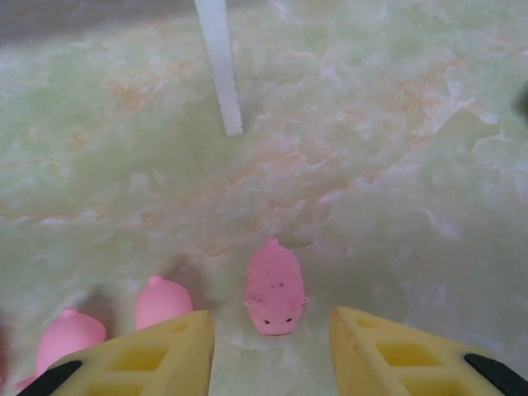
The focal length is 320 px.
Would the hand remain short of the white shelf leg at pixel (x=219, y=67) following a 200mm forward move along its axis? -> no
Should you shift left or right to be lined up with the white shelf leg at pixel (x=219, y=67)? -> left
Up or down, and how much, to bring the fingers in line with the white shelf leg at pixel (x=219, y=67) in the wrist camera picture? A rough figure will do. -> 65mm up
